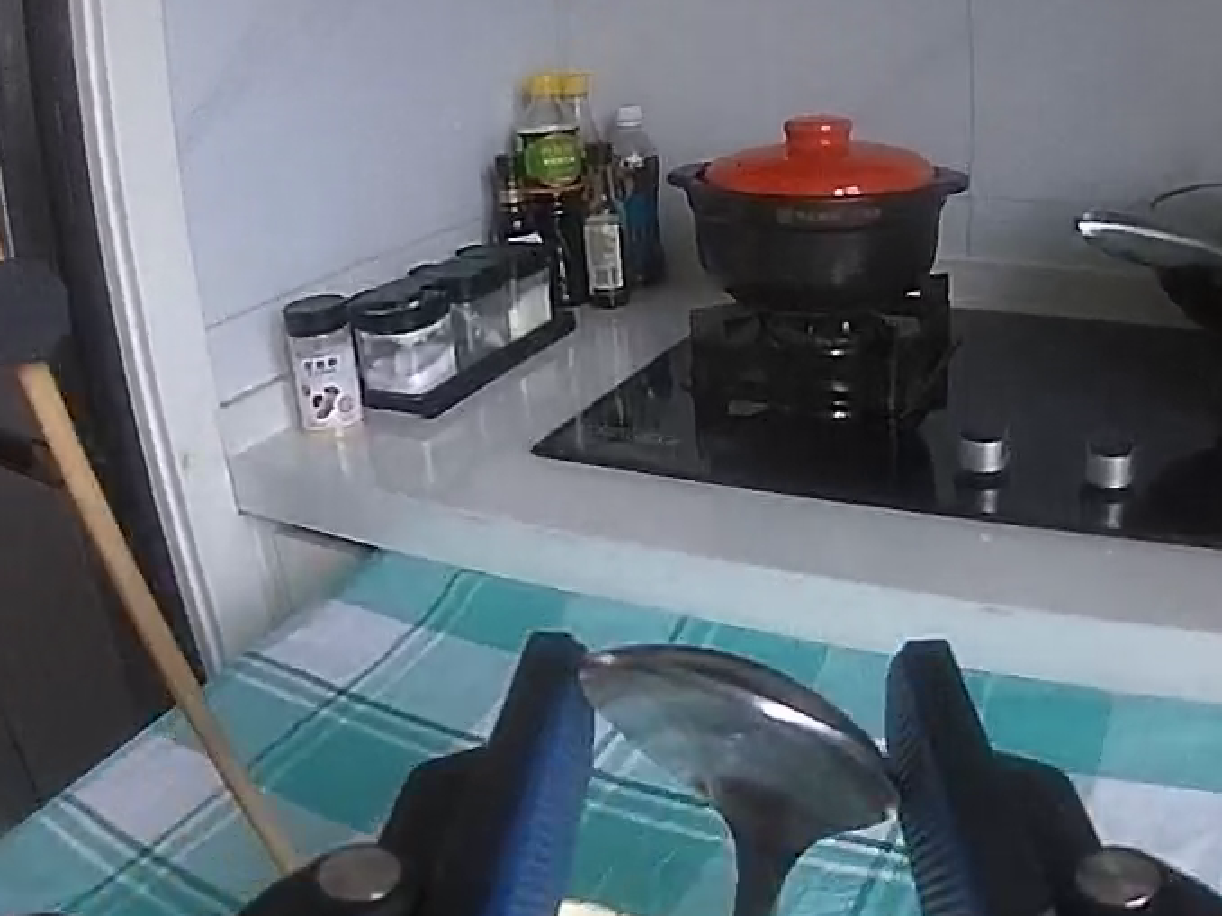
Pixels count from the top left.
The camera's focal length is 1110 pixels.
**Question:** What would you say the width of the red-lidded pot is? Measure in meters. Digits only.
**Answer:** 0.217

**Question:** Could you tell me how far apart the red-lidded pot @ (826,218) and the spoon @ (787,771) really are? Measure in meters. Digits only.
**Answer:** 0.752

